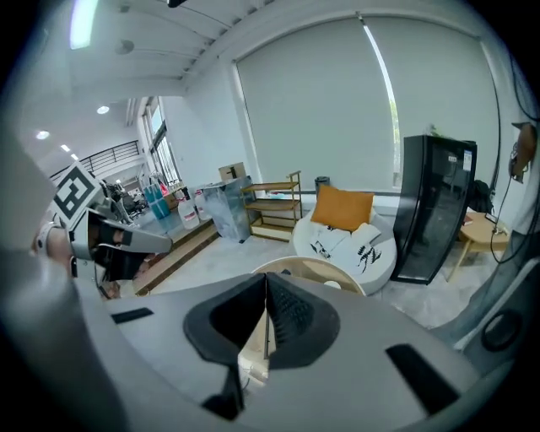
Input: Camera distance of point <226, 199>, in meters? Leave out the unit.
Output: 1.445
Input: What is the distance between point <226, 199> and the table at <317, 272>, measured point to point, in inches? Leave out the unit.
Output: 47.8
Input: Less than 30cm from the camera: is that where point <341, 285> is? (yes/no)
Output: No
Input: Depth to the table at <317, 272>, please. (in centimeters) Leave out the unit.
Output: 64.3
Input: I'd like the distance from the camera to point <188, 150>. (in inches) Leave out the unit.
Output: 90.9
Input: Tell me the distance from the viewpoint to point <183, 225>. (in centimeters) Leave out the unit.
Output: 205.1
